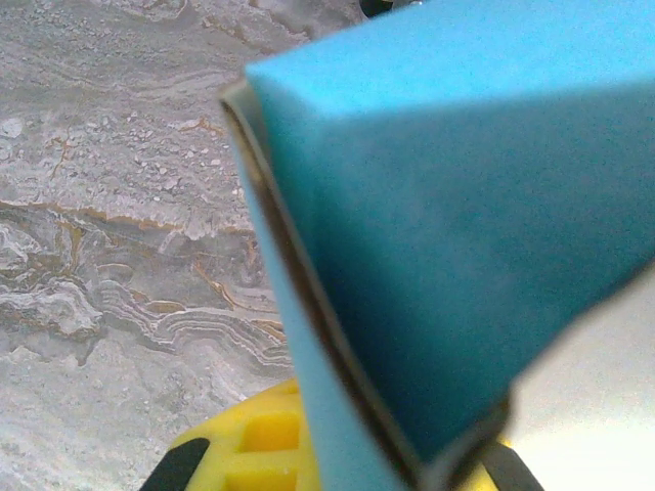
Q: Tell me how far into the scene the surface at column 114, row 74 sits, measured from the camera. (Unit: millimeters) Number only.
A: 193
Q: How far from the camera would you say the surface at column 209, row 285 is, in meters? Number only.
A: 0.177
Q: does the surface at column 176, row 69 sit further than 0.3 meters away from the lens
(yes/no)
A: no
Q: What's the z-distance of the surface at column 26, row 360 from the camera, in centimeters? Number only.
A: 17.2
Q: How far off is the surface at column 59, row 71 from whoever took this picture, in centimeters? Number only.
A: 19.3
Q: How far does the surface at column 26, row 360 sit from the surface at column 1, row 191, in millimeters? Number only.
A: 78
